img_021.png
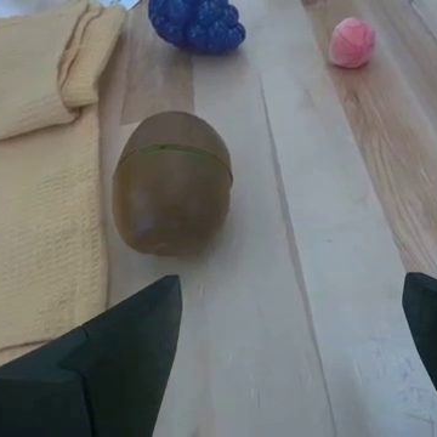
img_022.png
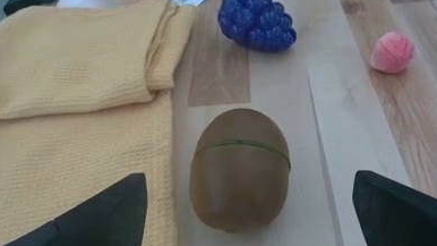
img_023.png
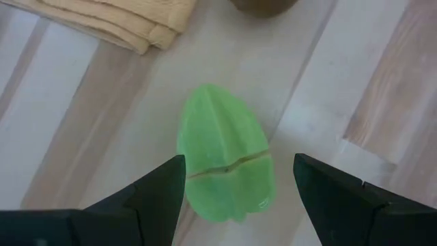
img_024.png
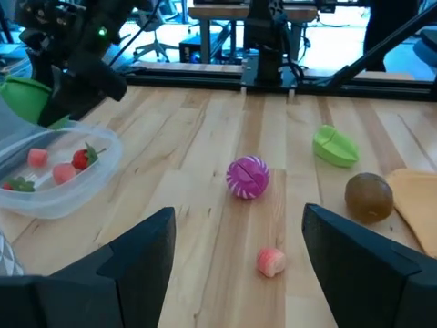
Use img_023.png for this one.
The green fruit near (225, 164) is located 0.8 cm from the end effector's fingertips.
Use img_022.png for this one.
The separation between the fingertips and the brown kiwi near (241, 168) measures 6.4 cm.
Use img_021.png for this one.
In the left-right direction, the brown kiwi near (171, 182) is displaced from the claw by 4.4 cm to the left.
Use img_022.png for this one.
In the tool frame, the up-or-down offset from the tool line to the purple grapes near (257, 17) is 3.2 cm up.
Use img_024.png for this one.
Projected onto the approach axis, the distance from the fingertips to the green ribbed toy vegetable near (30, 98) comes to 25.3 cm.
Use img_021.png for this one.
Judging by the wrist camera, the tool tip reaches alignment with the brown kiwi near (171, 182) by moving up.
